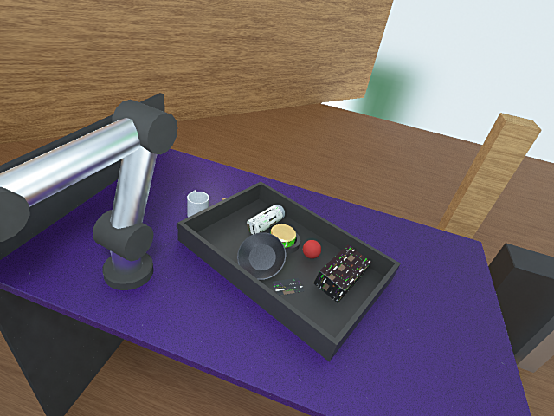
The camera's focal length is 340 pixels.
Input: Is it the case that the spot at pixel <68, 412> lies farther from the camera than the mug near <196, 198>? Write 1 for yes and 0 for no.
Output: 1
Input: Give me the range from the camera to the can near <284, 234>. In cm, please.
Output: 112.8
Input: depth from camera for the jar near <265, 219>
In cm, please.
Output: 119.5
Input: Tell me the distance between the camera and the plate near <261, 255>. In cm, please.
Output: 108.7
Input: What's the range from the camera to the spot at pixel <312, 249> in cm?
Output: 111.5
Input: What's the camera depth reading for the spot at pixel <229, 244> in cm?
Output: 114.7
